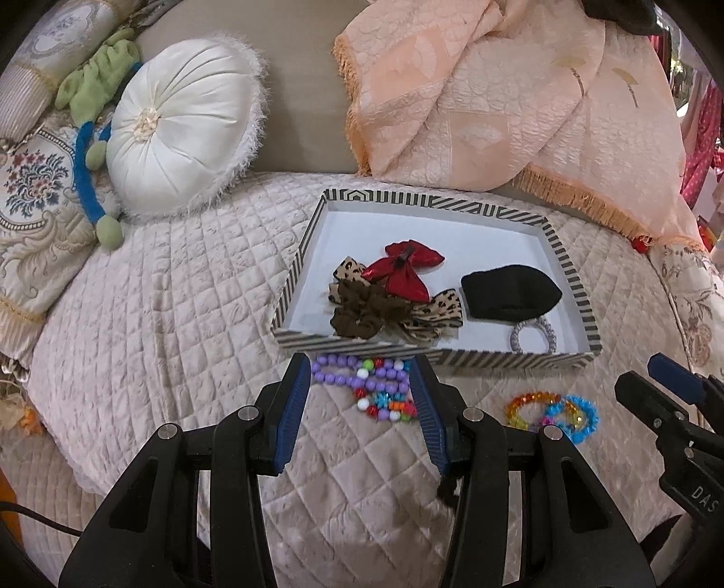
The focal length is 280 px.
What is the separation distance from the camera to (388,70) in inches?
12.69

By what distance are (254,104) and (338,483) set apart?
1.706ft

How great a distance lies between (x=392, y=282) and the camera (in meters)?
0.251

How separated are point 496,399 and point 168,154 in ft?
1.843

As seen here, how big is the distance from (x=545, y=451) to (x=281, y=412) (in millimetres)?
80

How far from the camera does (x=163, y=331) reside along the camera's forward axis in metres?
0.264

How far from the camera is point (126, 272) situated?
1.097 ft

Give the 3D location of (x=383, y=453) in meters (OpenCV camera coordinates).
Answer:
(0.020, 0.123, 0.194)

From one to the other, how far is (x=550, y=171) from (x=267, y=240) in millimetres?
469

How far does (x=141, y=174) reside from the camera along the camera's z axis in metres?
0.348

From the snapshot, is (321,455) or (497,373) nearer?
(321,455)

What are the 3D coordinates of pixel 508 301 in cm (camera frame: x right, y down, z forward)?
(15.5, 0.4, 26.0)

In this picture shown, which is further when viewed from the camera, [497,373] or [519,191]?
[519,191]

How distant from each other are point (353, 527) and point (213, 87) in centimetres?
57.9

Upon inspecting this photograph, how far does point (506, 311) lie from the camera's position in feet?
0.853

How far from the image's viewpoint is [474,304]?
0.874 ft

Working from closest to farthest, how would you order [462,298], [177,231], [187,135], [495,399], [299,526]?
[299,526] → [495,399] → [462,298] → [187,135] → [177,231]

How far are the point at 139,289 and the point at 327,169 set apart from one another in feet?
1.331

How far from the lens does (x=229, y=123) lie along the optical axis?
34.4 cm

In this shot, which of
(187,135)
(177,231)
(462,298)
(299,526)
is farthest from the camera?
(177,231)

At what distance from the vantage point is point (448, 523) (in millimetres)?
152

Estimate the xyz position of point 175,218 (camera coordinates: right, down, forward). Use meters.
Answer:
(-0.329, -0.141, 0.412)

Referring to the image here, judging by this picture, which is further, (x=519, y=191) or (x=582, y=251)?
(x=519, y=191)
